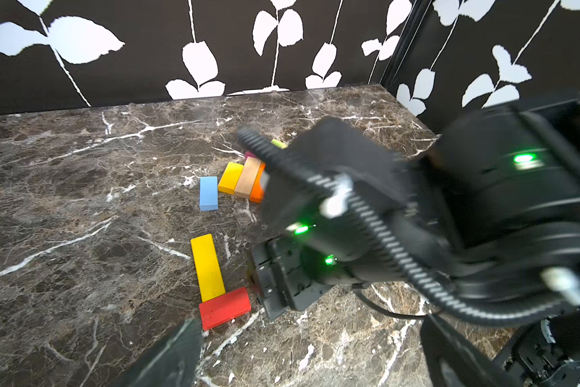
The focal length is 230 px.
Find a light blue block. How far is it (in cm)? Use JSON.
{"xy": [208, 203], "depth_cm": 38.0}
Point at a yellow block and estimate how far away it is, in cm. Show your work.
Position in the image: (208, 271)
Edge pixels: (199, 237), (214, 297)
Apparent size = √((214 − 199)² + (297 − 237)²) = 62 px
Real size ≈ 8.7 cm
Depth = focal length × real size / apparent size = 230 × 8.7 / 62 = 32.3 cm
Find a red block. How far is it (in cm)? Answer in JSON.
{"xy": [224, 308], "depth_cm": 29.3}
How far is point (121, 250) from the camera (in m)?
0.322
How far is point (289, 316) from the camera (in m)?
0.318
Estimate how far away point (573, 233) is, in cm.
8.7
